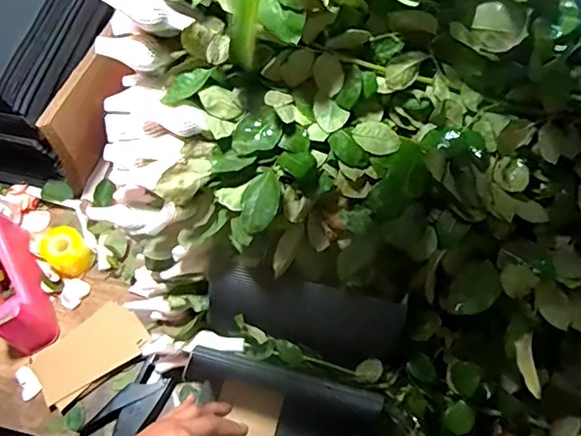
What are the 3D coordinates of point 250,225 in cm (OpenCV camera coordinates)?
(-3.6, 0.6, 46.9)

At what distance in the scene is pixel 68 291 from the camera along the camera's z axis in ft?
2.548

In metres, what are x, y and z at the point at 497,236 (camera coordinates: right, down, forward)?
(0.198, 0.017, 0.500)

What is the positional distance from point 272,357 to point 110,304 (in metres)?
0.299

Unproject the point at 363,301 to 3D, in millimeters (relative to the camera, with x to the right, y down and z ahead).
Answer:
(79, 91, 568)

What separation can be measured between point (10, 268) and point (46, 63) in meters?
0.298

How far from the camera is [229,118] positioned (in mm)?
495

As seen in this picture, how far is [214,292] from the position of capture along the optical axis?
570mm

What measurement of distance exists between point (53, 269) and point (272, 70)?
1.708 ft

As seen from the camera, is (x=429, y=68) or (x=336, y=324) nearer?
(x=429, y=68)

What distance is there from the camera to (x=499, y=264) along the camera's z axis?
1.655 ft

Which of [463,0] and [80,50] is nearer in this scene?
[463,0]

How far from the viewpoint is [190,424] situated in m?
0.594

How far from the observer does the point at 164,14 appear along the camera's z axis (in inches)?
17.71

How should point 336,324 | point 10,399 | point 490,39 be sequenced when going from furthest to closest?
1. point 10,399
2. point 336,324
3. point 490,39

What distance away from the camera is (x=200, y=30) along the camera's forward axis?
447 mm

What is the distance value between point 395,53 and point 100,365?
579 millimetres

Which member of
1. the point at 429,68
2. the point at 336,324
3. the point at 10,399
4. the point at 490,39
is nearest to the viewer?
the point at 490,39

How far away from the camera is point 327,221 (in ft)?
1.702

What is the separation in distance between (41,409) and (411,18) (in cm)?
68.5

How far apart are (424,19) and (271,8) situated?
138 mm

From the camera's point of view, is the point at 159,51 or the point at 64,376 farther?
the point at 64,376

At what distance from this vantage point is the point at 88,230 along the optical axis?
2.626ft
